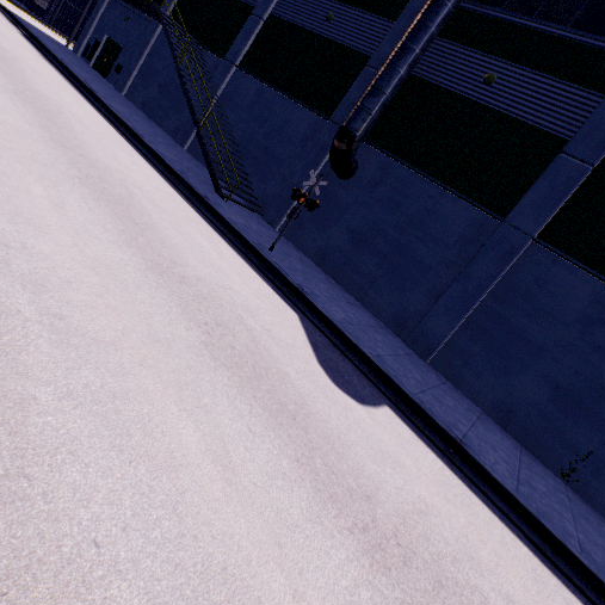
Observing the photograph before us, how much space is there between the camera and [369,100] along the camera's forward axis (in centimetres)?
1281

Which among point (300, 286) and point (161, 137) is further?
point (161, 137)

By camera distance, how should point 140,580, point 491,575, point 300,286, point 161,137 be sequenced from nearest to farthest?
point 140,580 < point 491,575 < point 300,286 < point 161,137

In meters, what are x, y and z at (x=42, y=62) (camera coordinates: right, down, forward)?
(-11.72, -10.84, 16.48)

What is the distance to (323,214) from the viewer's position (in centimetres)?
1504

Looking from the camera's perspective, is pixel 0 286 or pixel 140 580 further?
pixel 0 286

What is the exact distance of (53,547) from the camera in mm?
2426

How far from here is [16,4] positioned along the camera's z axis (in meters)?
32.3

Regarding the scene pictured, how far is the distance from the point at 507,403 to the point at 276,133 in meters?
13.9

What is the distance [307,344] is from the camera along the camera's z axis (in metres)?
7.93

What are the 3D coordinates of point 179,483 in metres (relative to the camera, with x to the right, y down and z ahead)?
(-1.03, 1.50, 3.34)

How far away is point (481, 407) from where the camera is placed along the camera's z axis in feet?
38.2

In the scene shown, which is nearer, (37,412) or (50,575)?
(50,575)

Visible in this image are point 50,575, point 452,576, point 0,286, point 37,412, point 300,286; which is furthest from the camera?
point 300,286

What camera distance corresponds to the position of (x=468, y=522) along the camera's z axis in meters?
5.98

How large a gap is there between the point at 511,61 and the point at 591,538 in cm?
1334

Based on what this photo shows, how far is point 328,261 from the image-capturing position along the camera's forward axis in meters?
14.7

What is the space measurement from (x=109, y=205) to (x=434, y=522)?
7.68m

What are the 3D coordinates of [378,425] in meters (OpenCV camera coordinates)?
(1.33, 2.11, 6.83)

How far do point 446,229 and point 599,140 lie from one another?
15.5 ft

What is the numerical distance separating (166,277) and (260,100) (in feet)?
46.9

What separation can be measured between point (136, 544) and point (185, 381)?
1.91 m

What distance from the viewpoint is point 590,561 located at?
22.6 feet
